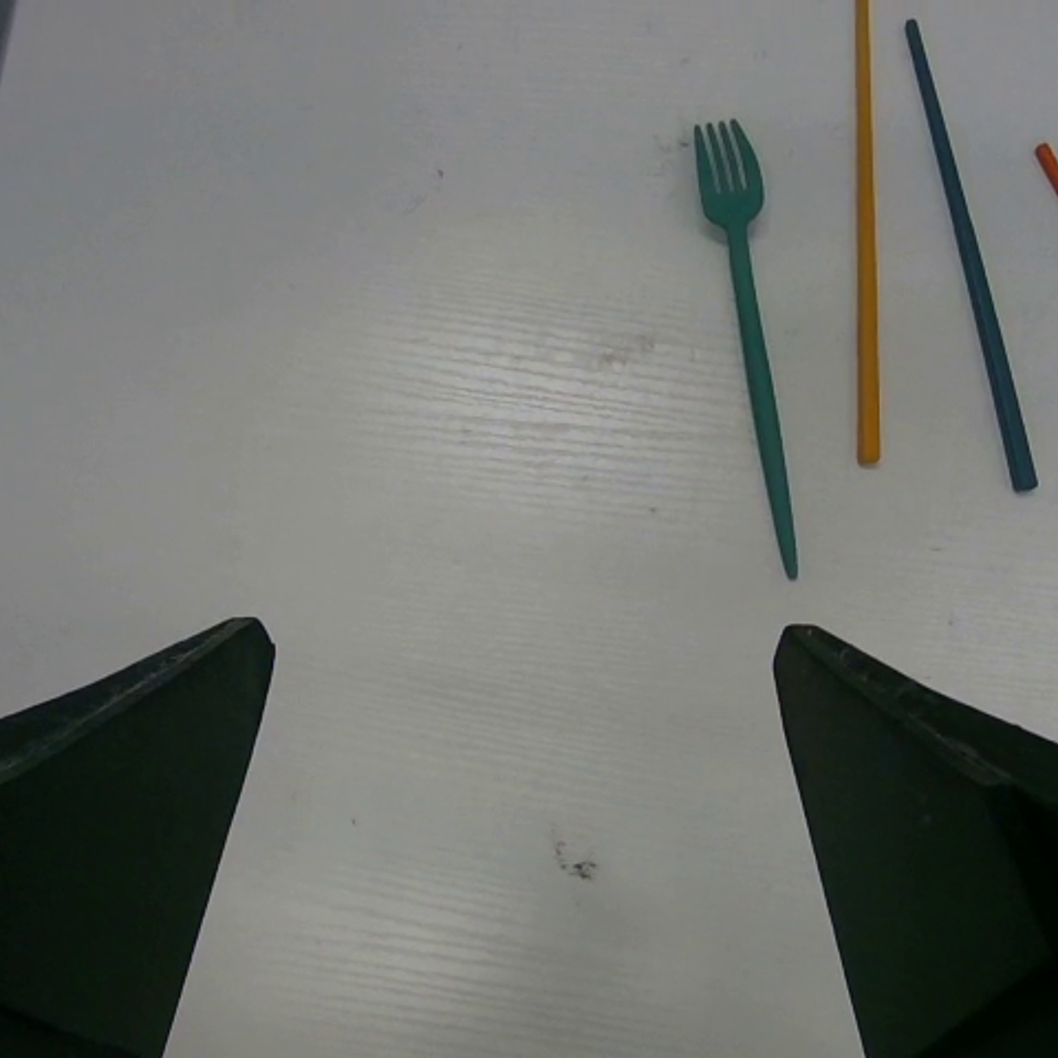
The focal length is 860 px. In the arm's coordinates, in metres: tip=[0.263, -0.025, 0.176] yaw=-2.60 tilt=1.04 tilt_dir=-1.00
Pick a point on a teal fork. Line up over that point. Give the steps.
Teal fork: at (750, 331)
Where the gripper would land: (560, 660)
Offset right in the image ≈ 0.070 m
Offset up in the image ≈ 0.120 m
Image right, in the arm's axes = (cos(yaw), sin(yaw)) = (cos(-2.60), sin(-2.60)) = (-0.857, -0.516)
Image up, in the arm's axes = (-sin(yaw), cos(yaw)) = (0.516, -0.857)
Move = offset right * image right + offset up * image up = 0.070 * (-0.857, -0.516) + 0.120 * (0.516, -0.857) = (0.002, -0.139) m
Goal = tip + move = (0.263, -0.025) + (0.002, -0.139) = (0.265, -0.164) m
Length of the move = sqrt(0.002^2 + (-0.139)^2) = 0.139 m
Lined up to begin with (within 0.02 m)? 0.139 >= 0.02, so no
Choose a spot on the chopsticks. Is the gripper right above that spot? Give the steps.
Chopsticks: at (867, 221)
Where the gripper would land: (560, 660)
Offset right in the image ≈ 0.115 m
Offset up in the image ≈ 0.162 m
Image right, in the arm's axes = (cos(yaw), sin(yaw)) = (cos(-2.60), sin(-2.60)) = (-0.857, -0.516)
Image up, in the arm's axes = (-sin(yaw), cos(yaw)) = (0.516, -0.857)
Move = offset right * image right + offset up * image up = 0.115 * (-0.857, -0.516) + 0.162 * (0.516, -0.857) = (-0.015, -0.198) m
Goal = tip + move = (0.263, -0.025) + (-0.015, -0.198) = (0.248, -0.223) m
Length of the move = sqrt((-0.015)^2 + (-0.198)^2) = 0.199 m
Lined up (within 0.02 m)? 0.199 >= 0.02, so no
